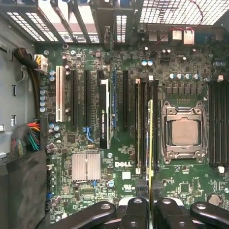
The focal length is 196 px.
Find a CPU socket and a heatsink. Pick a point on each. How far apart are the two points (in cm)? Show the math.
CPU socket: pixel (183, 130), depth ≈ 31.7 cm
Heatsink: pixel (85, 166), depth ≈ 30.2 cm
Offset across the image ≈ 16.5 cm
Depth offset = 31.7 - 30.2 = 1.5 cm
Distance = √(offset across the image² + depth offset²) = √(16.5² + 1.5²) = 16.6 cm
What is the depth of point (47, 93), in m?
0.306
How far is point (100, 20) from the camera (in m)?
0.234
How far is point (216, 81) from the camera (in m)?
0.318
